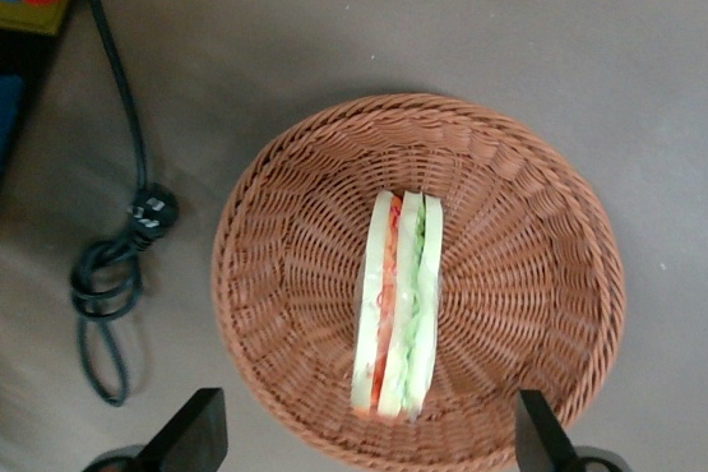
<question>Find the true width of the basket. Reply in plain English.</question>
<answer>My estimate is 29.3 cm.</answer>
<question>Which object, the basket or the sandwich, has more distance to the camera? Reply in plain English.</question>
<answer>The basket, I'd say.</answer>
